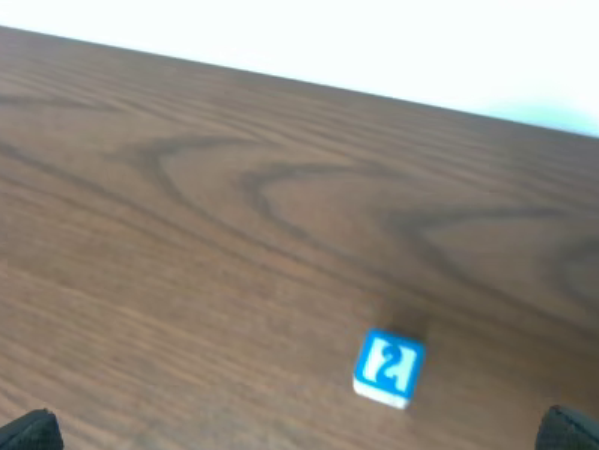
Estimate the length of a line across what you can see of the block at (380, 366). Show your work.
Physical size ≈ 3.1 cm
Edges: (358, 359), (417, 378)
Apparent size = √((417 − 358)² + (378 − 359)²) = 62 px
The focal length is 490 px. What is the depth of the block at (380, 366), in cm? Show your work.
Depth = focal length × physical size ÷ apparent size = 490 × 3.1 ÷ 62 = 24.5 cm
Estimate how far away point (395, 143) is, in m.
0.344
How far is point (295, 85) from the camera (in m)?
0.378
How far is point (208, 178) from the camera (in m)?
0.349
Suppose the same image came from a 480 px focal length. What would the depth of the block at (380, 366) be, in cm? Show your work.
Depth = focal length × physical size ÷ apparent size = 480 × 3.1 ÷ 62 = 24.0 cm
